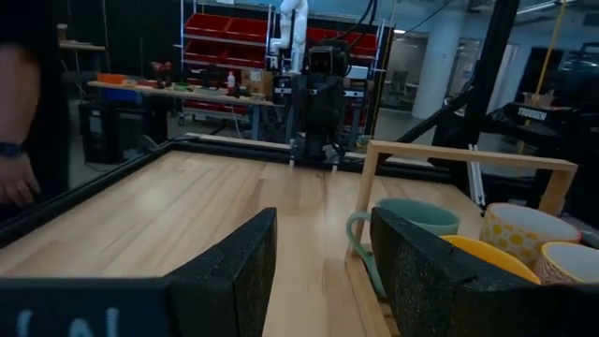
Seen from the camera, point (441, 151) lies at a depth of 35.7 cm.
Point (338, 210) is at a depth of 51.8 cm.
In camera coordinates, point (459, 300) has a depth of 5.9 cm.
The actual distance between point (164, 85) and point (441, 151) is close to 354.3 cm.
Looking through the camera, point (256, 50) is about 374.3 cm away.
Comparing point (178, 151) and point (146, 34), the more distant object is point (146, 34).
